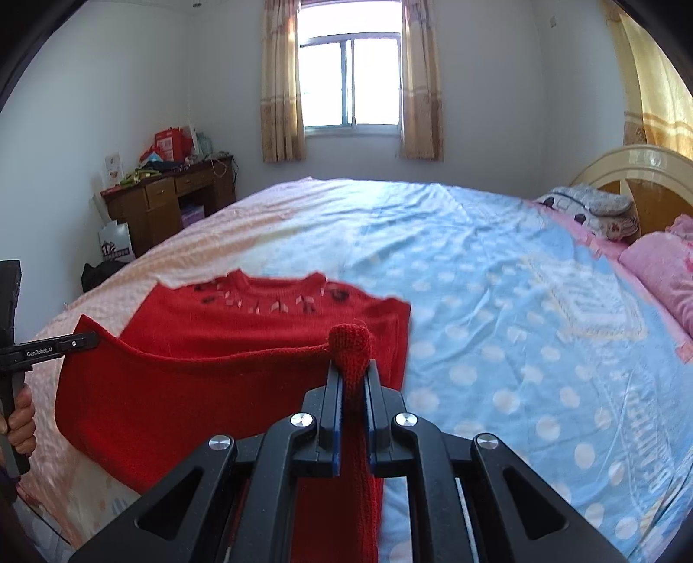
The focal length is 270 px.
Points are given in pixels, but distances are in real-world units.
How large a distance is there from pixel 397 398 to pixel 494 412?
191mm

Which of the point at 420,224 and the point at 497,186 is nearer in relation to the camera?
the point at 420,224

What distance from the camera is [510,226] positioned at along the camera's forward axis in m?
0.71

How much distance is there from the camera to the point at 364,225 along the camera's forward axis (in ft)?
2.13

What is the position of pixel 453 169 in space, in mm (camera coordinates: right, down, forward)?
(852, -1053, 1878)

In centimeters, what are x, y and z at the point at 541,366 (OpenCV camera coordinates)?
(22.9, 8.1, 24.9)

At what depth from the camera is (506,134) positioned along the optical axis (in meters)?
1.61

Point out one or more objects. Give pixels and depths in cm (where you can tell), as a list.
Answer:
- bed (498, 303): 36.0 cm
- window (351, 82)
- sweater (208, 381)
- wooden desk (173, 199): 152.5 cm
- headboard (641, 173)

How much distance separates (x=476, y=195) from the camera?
1136mm

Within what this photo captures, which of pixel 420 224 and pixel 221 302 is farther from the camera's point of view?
pixel 420 224

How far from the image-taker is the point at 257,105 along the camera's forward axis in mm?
1826

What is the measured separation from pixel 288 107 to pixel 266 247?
192.9 centimetres

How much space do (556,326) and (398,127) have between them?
6.925ft

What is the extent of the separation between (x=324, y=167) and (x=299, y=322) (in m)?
2.14

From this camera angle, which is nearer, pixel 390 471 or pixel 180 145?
pixel 390 471

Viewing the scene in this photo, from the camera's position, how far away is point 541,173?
1671mm

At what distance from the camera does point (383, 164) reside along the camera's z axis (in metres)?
2.02

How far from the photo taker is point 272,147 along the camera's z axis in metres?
1.96
